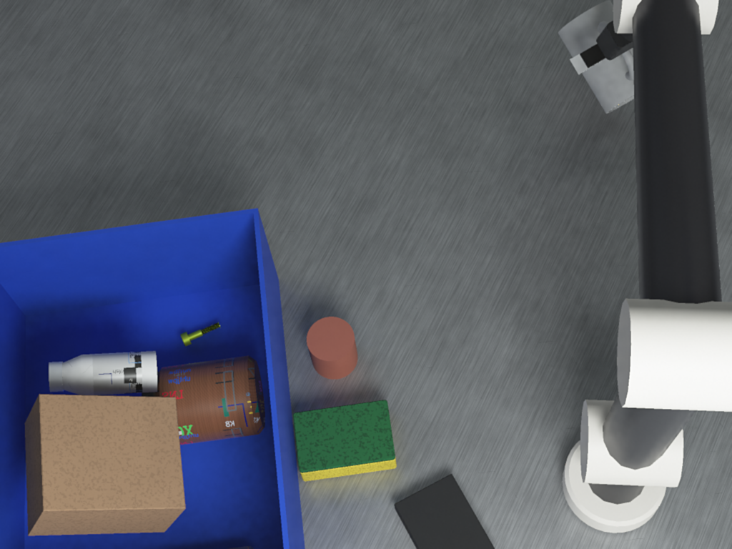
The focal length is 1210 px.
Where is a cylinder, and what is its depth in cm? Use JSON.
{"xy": [332, 347], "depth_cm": 129.9}
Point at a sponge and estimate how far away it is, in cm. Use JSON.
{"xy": [344, 440], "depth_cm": 127.0}
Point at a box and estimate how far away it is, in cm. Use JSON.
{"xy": [103, 465], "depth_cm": 113.3}
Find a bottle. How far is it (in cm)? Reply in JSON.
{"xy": [106, 374], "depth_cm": 121.8}
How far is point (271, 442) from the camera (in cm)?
131.1
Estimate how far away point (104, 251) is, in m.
1.28
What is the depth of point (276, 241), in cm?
142.2
